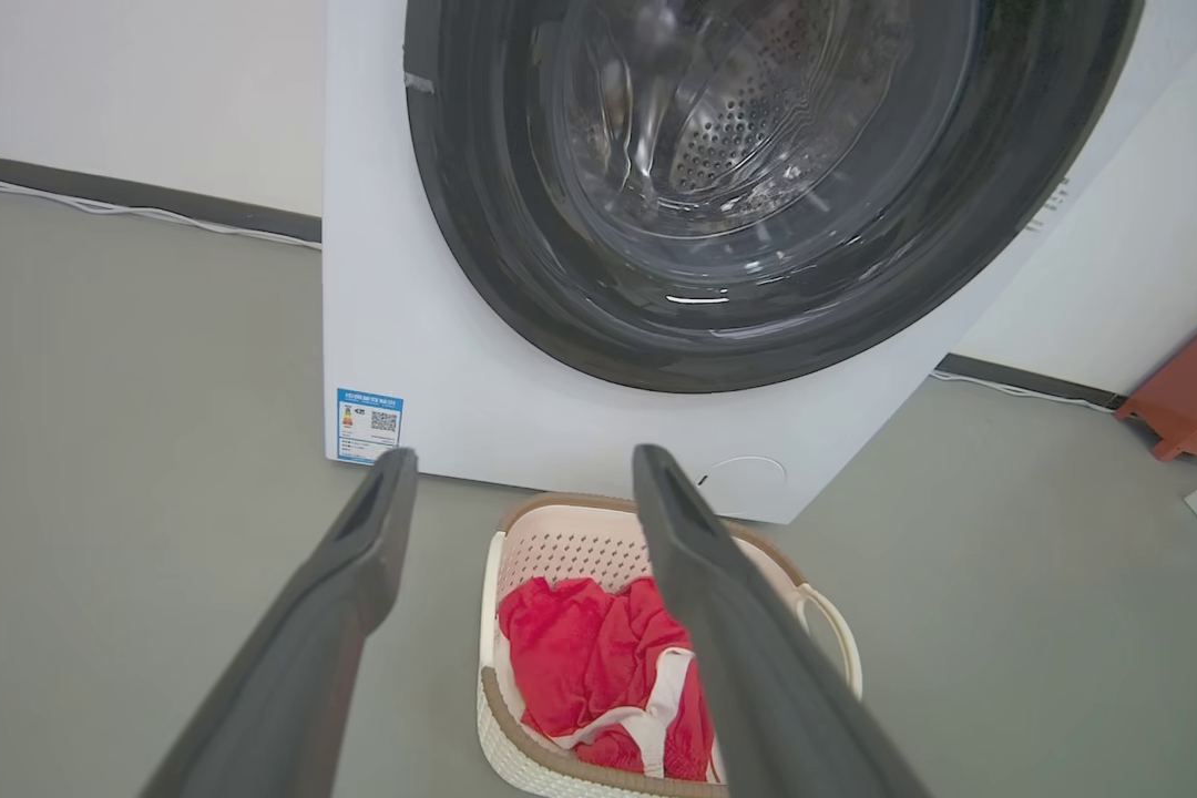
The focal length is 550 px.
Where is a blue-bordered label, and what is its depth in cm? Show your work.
Location: (369, 411)
Edges: (338, 424), (399, 431)
Size in the image = √((399 − 338)² + (431 − 424)²) = 61 px
Physical size ≈ 7.4 cm
Depth = focal length × physical size / size in the image = 550 × 7.4 / 61 = 66.7 cm
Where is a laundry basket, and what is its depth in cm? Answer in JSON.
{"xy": [571, 535], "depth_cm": 57.7}
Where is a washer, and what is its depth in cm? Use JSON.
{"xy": [689, 206], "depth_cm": 52.1}
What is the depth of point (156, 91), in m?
1.033
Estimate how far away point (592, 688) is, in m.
0.516
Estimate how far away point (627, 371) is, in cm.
56.7
